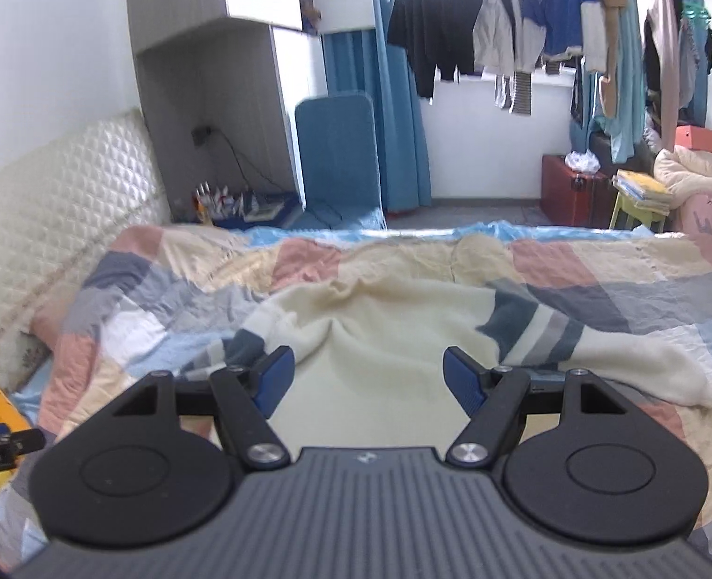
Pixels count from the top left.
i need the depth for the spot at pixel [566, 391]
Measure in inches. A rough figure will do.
approximately 3 inches
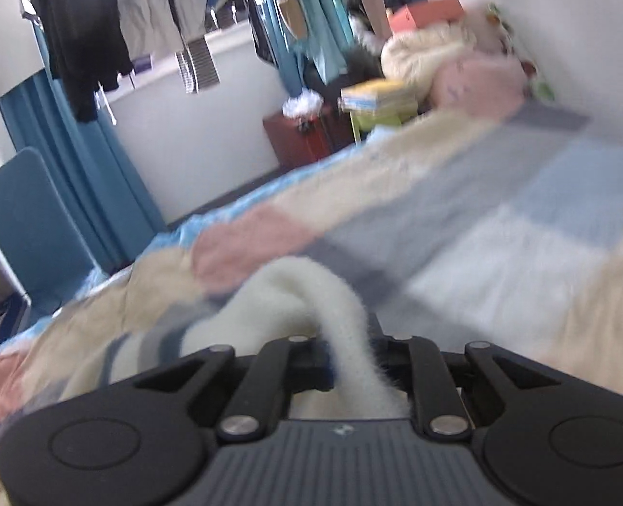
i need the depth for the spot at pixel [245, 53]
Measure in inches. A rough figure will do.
approximately 77 inches
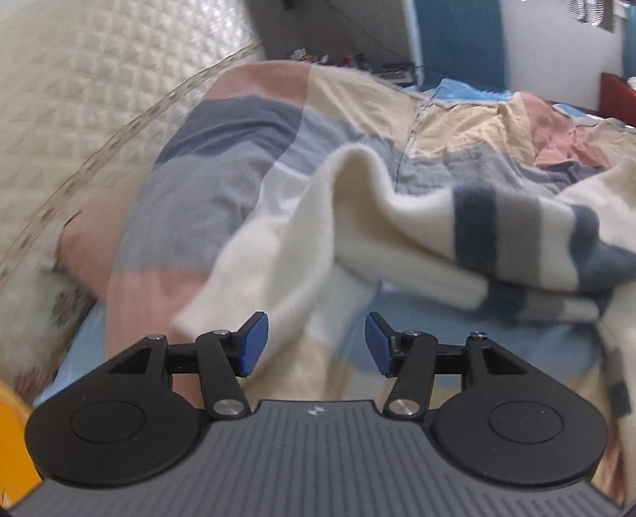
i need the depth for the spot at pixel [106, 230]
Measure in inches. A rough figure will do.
approximately 12 inches
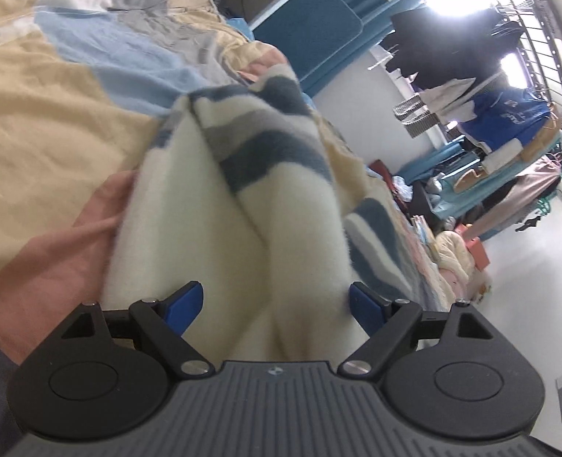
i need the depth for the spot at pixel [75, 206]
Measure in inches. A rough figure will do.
approximately 5 inches
